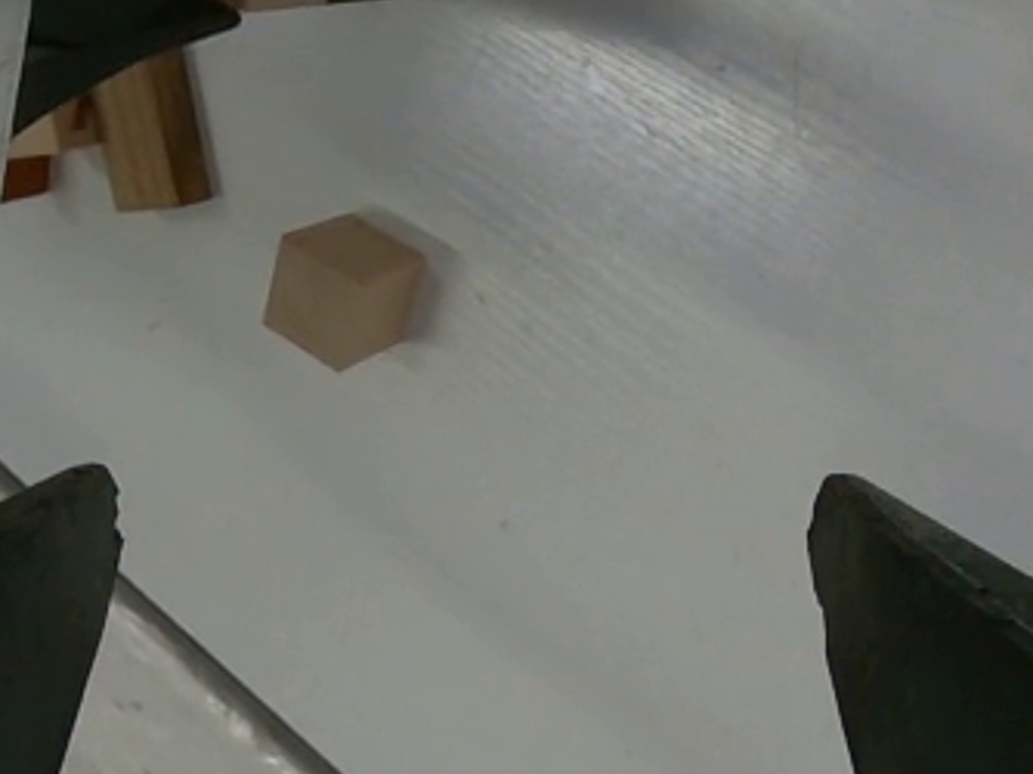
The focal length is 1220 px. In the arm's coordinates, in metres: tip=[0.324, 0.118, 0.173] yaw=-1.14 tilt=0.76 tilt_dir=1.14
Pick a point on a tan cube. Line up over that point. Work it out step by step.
Tan cube: at (344, 277)
Spot straight below the gripper: (855, 236)
Error right in the picture ≈ -0.127 m
Error up in the picture ≈ -0.021 m
Picture right, in the arm's axes = (cos(yaw), sin(yaw)) = (cos(-1.14), sin(-1.14)) = (0.418, -0.909)
Picture up, in the arm's axes = (-sin(yaw), cos(yaw)) = (0.909, 0.418)
Move = error right × picture right + error up × picture up = -0.127 × (0.418, -0.909) + (-0.021) × (0.909, 0.418) = (-0.072, 0.107) m
New position = tip + move = (0.324, 0.118) + (-0.072, 0.107) = (0.252, 0.225) m
Distance to move = √((-0.072)² + 0.107²) = 0.129 m
Already lined up (within 0.02 m)? 0.129 ≥ 0.02, so no
